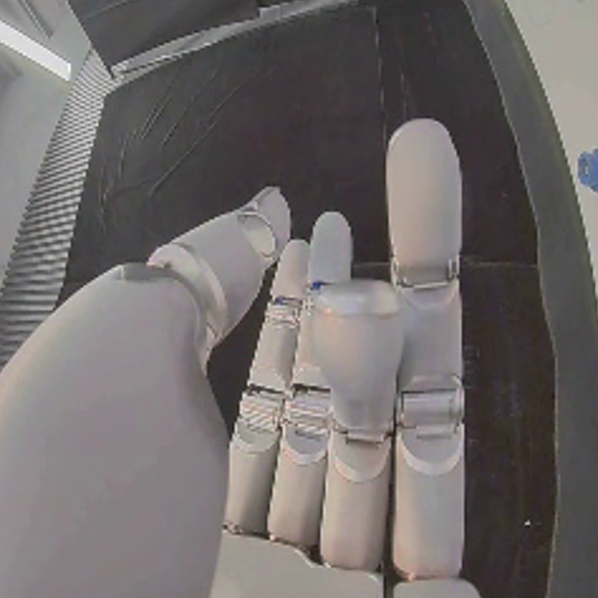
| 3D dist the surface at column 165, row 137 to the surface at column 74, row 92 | 31.6 in |
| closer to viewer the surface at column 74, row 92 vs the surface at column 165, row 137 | the surface at column 165, row 137 |
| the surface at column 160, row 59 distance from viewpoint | 46.6 in |
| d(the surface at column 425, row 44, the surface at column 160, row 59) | 38.1 in |
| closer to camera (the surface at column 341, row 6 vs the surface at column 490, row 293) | the surface at column 490, row 293 |
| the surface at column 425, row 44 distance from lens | 36.1 in |
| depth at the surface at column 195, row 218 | 34.8 in |
